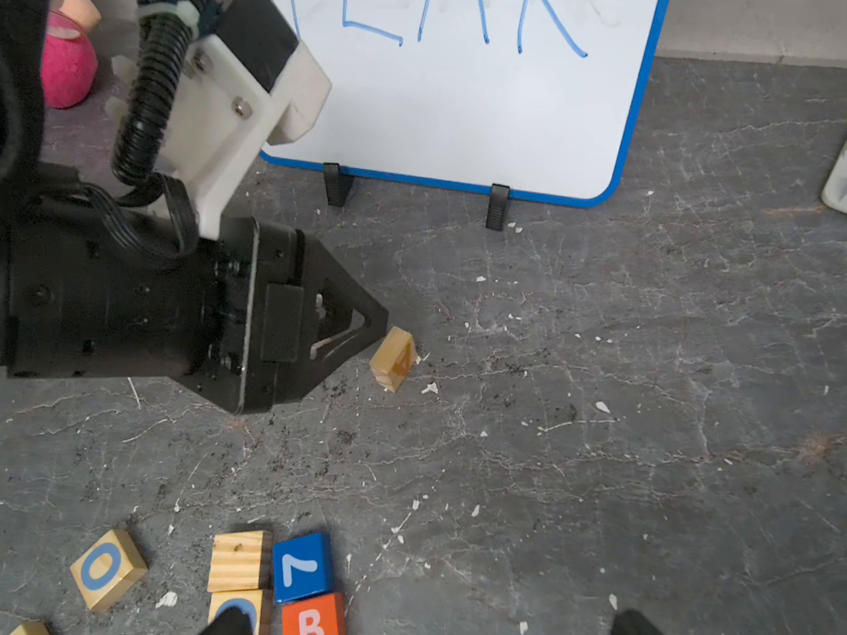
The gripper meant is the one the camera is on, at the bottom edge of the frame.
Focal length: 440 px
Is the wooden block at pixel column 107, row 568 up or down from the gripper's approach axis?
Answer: It's down in the gripper's frame.
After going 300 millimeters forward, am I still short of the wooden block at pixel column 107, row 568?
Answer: No
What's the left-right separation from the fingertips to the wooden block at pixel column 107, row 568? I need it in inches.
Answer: 7.7 inches to the left, roughly.
